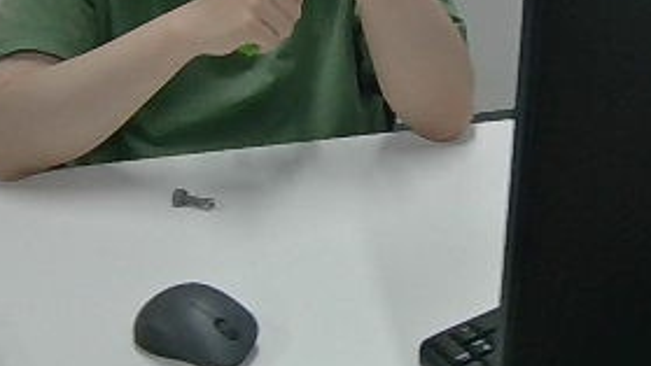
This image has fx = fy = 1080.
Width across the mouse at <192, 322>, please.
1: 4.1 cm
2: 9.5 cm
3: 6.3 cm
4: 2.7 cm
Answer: 3
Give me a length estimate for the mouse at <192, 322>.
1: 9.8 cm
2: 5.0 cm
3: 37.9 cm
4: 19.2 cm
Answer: 1
